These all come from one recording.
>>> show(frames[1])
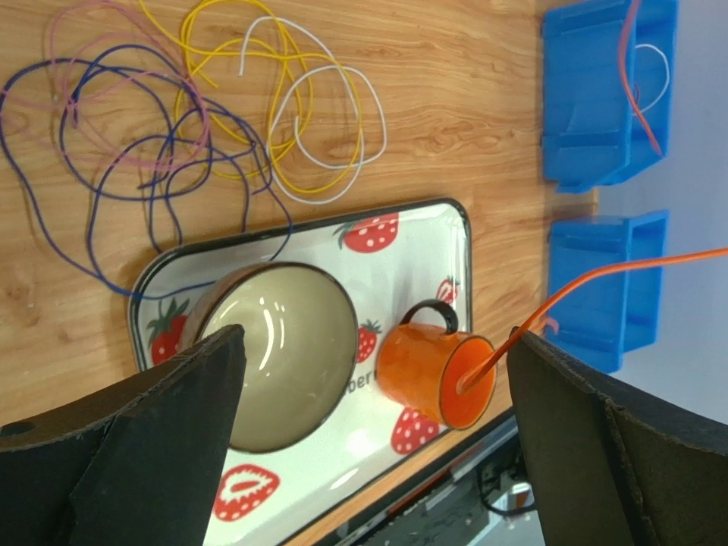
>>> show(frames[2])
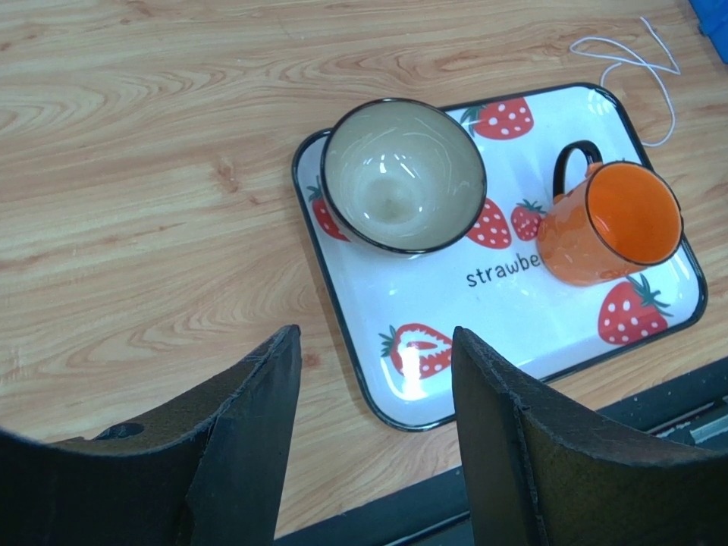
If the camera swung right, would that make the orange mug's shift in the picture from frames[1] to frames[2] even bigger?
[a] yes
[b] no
[b]
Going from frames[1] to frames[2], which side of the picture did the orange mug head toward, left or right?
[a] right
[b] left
[a]
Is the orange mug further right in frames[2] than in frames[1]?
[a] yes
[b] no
[a]
